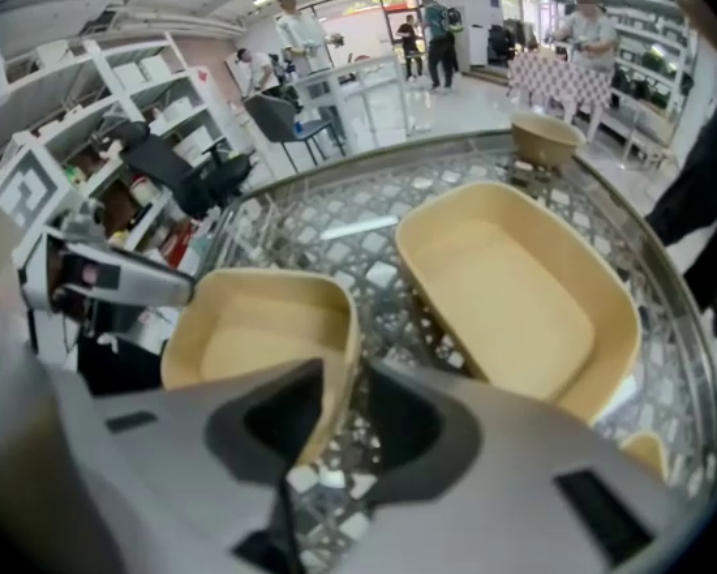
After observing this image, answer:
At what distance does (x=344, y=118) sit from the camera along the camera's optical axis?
1052 millimetres

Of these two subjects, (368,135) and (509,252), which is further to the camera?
(368,135)

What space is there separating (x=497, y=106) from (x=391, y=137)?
5.581 ft

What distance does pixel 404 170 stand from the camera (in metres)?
0.249

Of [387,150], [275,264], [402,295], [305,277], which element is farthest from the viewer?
[387,150]

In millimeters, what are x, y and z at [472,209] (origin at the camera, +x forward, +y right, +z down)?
(154, 103, -67)

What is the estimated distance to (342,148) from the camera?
4.569 ft

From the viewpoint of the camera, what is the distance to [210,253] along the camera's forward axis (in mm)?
251

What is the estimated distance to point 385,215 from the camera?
0.218 m

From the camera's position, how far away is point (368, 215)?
224 mm

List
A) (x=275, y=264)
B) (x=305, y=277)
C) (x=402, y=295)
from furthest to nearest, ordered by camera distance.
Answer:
1. (x=275, y=264)
2. (x=402, y=295)
3. (x=305, y=277)

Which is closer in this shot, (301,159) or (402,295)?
(402,295)

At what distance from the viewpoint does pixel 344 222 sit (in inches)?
9.01

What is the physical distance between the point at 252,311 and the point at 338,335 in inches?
3.50

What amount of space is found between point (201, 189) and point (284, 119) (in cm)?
69.3

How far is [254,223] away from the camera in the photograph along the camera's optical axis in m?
0.277

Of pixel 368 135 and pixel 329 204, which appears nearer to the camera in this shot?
pixel 329 204

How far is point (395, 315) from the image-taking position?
0.162 meters

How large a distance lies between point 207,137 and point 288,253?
83.71 inches

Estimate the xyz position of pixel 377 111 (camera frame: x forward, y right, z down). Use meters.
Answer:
(2.136, 0.310, -2.465)

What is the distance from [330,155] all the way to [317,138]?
0.209 metres

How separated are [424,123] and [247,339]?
97.17 inches

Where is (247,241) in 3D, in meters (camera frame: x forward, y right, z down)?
(0.260, -0.167, -0.065)
